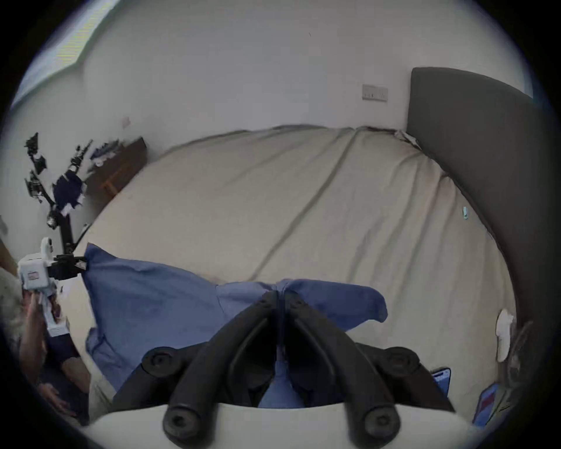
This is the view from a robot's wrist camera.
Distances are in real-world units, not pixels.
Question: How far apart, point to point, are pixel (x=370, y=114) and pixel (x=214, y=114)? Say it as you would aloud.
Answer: one thousand one hundred one millimetres

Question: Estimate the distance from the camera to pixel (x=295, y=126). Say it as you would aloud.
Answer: nine hundred ninety-two millimetres

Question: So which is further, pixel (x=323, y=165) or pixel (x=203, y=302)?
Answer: pixel (x=323, y=165)

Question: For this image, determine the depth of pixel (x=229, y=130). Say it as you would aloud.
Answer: one thousand eighty-six millimetres

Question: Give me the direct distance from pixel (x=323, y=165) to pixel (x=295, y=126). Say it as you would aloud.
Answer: six hundred twenty-four millimetres

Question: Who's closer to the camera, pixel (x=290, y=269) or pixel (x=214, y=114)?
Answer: pixel (x=290, y=269)

